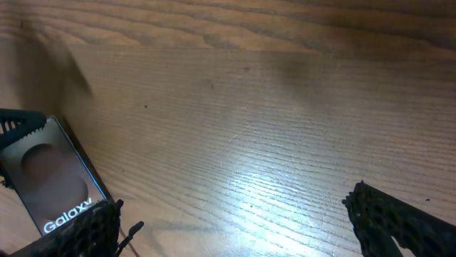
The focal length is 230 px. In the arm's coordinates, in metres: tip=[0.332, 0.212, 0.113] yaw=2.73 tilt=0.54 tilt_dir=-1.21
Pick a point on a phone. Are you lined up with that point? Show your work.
Phone: at (48, 168)
Where the gripper would land: (279, 160)
Offset right in the picture: about -0.298 m
Offset up in the picture: about -0.032 m
Picture right, in the arm's axes = (cos(yaw), sin(yaw)) = (cos(2.73), sin(2.73)) = (-0.916, 0.400)
Picture up, in the arm's axes = (-sin(yaw), cos(yaw)) = (-0.400, -0.916)
Move = offset right * picture right + offset up * picture up = -0.298 * (-0.916, 0.400) + (-0.032) * (-0.400, -0.916) = (0.286, -0.090) m
Goal = tip + move = (0.332, 0.212) + (0.286, -0.090) = (0.618, 0.122) m
Distance to move = sqrt(0.286^2 + (-0.090)^2) = 0.300 m
Lined up (within 0.02 m)? 0.300 >= 0.02, so no
